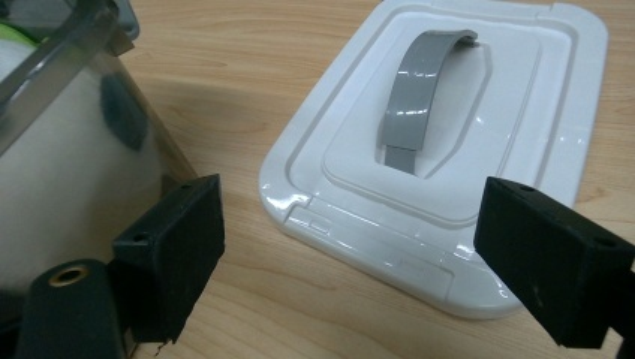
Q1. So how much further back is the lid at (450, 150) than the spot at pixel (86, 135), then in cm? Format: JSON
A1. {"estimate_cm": 5.9}

